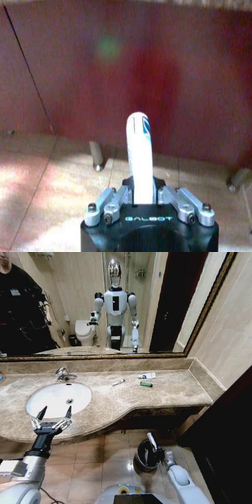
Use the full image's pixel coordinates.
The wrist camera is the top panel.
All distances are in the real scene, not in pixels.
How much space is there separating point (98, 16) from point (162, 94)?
204mm

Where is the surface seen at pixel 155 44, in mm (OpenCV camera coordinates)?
(65, -134, 372)

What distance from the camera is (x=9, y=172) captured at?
77.9 cm

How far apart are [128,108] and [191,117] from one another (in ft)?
0.576

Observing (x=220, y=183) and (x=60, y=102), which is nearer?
(x=60, y=102)

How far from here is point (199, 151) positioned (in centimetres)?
53.7

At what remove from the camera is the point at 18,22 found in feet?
1.318

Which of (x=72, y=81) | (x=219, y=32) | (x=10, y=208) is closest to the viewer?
(x=219, y=32)

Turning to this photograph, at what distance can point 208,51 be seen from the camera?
0.358m

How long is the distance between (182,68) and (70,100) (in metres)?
0.321

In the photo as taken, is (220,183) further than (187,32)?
Yes

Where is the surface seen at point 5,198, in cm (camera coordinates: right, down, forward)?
(-49.3, 22.4, 71.5)

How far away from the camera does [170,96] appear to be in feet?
1.443

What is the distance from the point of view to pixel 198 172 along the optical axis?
0.770 meters

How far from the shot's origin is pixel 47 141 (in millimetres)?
875

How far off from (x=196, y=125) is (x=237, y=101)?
0.361 feet

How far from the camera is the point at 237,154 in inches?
20.27
